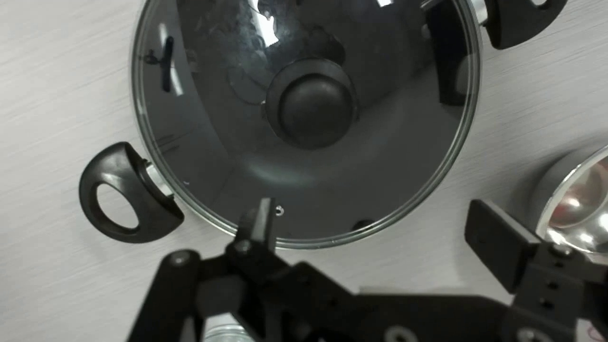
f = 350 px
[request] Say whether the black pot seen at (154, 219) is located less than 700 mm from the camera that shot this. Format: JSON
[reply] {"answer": true}
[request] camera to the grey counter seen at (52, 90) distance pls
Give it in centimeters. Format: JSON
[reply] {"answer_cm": 33.1}
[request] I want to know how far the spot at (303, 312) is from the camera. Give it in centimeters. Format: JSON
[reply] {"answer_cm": 8.5}
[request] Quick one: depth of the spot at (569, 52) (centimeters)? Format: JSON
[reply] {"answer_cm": 34.6}
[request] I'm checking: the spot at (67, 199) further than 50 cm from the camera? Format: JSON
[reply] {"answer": false}
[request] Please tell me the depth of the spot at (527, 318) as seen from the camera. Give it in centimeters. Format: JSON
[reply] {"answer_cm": 7.8}
